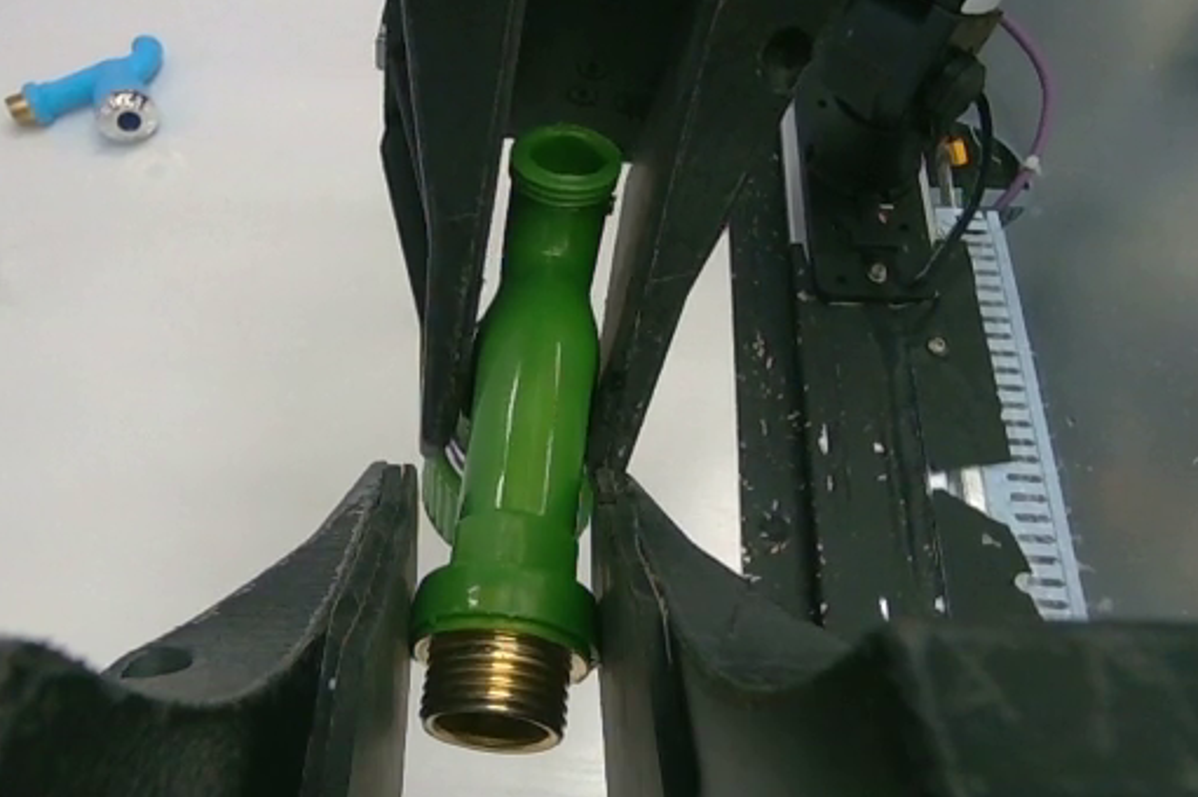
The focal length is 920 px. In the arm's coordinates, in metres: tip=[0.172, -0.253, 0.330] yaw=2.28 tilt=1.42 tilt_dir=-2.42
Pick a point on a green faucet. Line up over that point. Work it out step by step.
Green faucet: pixel (528, 441)
Where the gripper would land: (504, 488)
Offset right in the picture ~ 0.004 m
Offset up in the picture ~ 0.002 m
Picture right, in the arm's axes = (cos(yaw), sin(yaw)) = (cos(2.28), sin(2.28)) = (-0.651, 0.759)
Picture up, in the arm's axes = (-sin(yaw), cos(yaw)) = (-0.759, -0.651)
Move = offset right * picture right + offset up * picture up = 0.004 * (-0.651, 0.759) + 0.002 * (-0.759, -0.651) = (-0.004, 0.002) m
New position = tip + move = (0.172, -0.253) + (-0.004, 0.002) = (0.168, -0.251) m
Length of the move = sqrt((-0.004)**2 + 0.002**2) = 0.004 m
Already lined up (within 0.02 m)? 0.004 < 0.02, so yes
